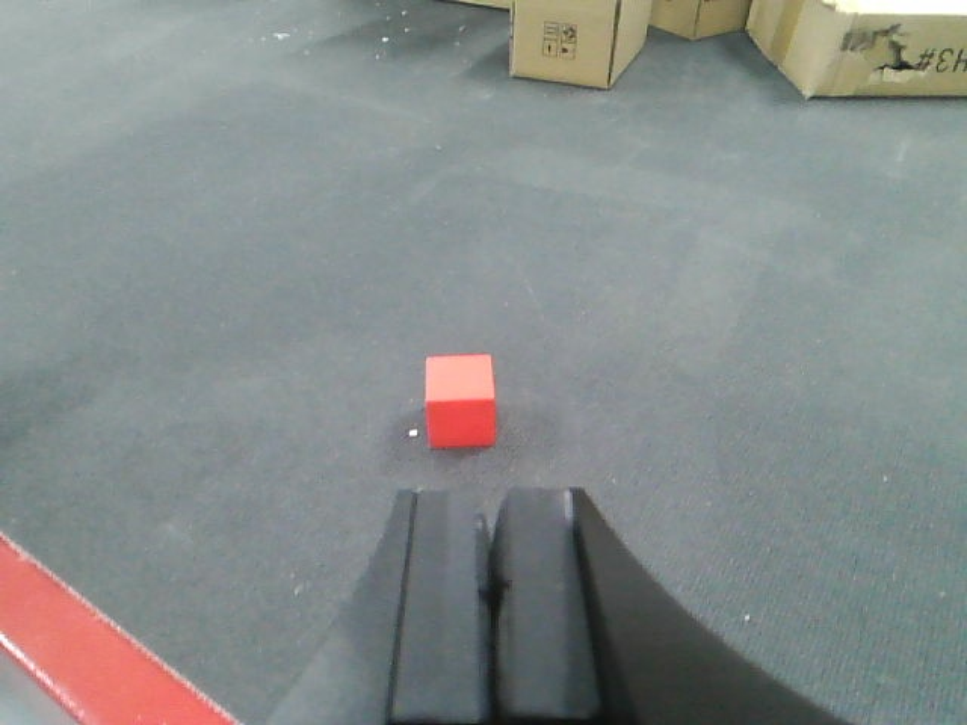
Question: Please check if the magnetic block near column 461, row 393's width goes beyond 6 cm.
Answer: No.

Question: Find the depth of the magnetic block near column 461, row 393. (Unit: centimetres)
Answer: 37.4 cm.

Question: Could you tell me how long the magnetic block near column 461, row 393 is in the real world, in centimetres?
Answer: 4.7 cm.

